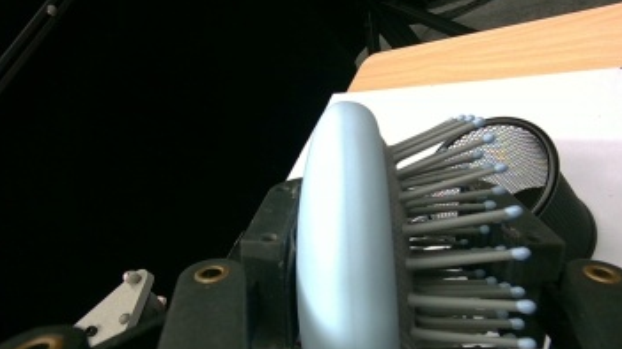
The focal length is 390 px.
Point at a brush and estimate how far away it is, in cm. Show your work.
Location: (412, 319)
Opposite edges: (298, 248), (528, 248)
Apparent size = 528 − 298 = 230 px
True size ≈ 4.3 cm
Depth = focal length × true size / apparent size = 390 × 4.3 / 230 = 7.3 cm
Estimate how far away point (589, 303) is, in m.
0.063
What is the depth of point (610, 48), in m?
0.359
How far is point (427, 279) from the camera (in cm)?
8.1
